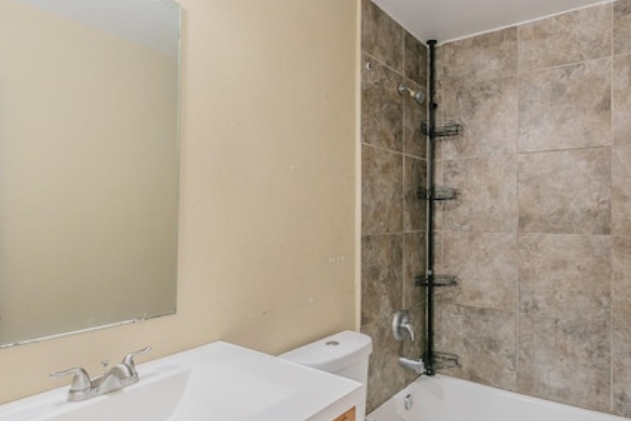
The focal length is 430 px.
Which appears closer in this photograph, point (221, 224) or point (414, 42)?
point (221, 224)

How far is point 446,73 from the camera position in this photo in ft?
8.19

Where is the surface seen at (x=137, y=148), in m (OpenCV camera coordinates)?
(-0.47, -0.17, 1.21)

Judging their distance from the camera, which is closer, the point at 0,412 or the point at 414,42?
the point at 0,412

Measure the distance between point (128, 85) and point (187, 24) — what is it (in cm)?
27

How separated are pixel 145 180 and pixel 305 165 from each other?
25.6 inches

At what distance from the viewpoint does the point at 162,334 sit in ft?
4.05

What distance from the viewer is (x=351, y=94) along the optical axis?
6.42 feet

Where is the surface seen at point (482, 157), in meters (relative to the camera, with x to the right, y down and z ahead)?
(0.95, -0.30, 2.34)

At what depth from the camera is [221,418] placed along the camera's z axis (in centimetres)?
103

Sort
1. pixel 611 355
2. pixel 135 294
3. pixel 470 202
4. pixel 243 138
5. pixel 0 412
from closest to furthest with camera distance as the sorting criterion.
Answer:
pixel 0 412 < pixel 135 294 < pixel 243 138 < pixel 611 355 < pixel 470 202

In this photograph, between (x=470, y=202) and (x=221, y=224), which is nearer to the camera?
(x=221, y=224)

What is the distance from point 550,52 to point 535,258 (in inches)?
42.5

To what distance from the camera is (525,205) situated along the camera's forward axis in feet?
7.18

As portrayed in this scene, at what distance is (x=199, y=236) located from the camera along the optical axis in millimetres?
1335

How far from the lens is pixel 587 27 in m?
2.04

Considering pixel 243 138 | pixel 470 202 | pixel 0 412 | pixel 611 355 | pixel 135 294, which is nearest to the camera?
pixel 0 412

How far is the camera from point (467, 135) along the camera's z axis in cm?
240

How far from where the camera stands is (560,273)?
6.81ft

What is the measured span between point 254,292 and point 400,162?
45.0 inches

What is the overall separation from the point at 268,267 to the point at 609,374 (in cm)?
175

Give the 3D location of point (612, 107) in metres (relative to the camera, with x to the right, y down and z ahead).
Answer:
(1.45, -0.50, 1.96)

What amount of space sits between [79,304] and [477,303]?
196 centimetres
